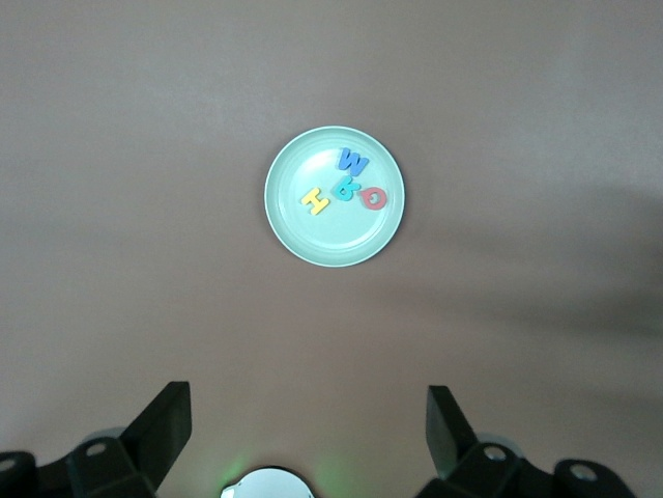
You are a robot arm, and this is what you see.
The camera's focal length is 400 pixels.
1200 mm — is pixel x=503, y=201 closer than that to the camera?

Yes

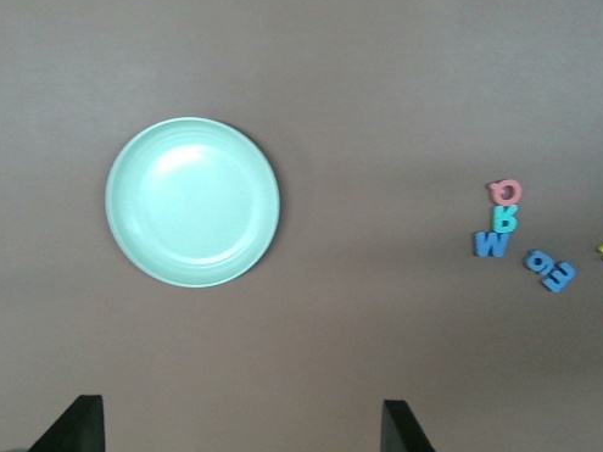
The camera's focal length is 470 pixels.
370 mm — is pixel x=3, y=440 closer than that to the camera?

No

